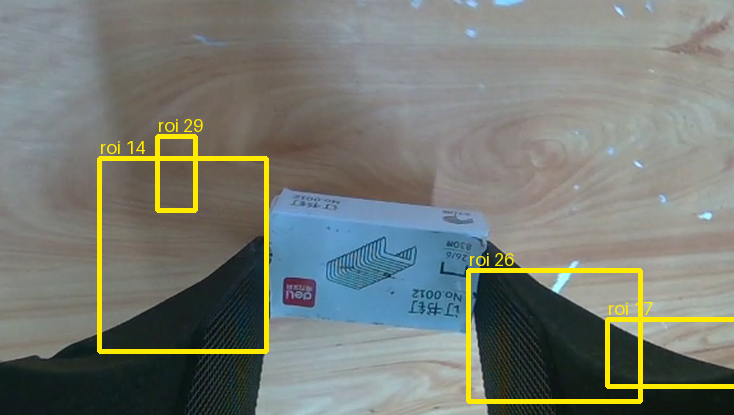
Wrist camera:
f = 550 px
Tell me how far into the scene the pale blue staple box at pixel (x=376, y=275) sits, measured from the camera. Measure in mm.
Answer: I'd estimate 136 mm.
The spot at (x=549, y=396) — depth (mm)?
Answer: 82 mm.
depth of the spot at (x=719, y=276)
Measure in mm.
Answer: I'd estimate 226 mm.
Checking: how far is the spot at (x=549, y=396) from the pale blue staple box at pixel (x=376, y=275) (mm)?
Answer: Just about 61 mm.
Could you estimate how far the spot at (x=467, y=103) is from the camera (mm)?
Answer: That's 156 mm.
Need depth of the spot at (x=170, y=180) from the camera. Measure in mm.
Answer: Estimated at 139 mm.
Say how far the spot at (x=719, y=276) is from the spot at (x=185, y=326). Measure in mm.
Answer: Straight line: 223 mm.
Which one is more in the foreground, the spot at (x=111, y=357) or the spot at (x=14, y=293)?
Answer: The spot at (x=111, y=357), by the look of it.
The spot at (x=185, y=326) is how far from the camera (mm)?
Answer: Roughly 87 mm from the viewpoint.
